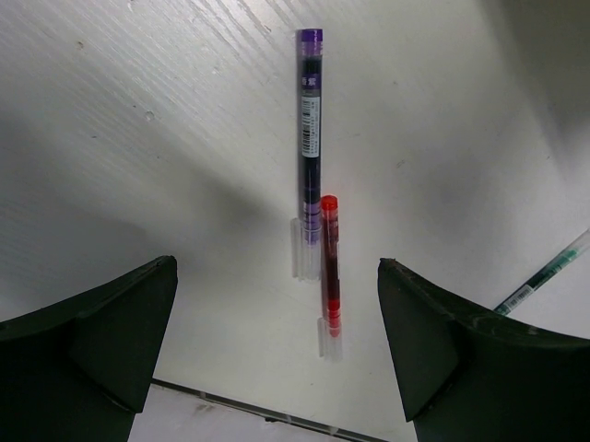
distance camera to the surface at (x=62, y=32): 130 mm
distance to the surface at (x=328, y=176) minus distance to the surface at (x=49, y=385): 131 mm
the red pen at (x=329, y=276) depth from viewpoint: 233 mm
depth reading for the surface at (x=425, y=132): 213 mm
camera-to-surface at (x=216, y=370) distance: 245 mm
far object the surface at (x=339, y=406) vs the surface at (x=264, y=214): the surface at (x=339, y=406)
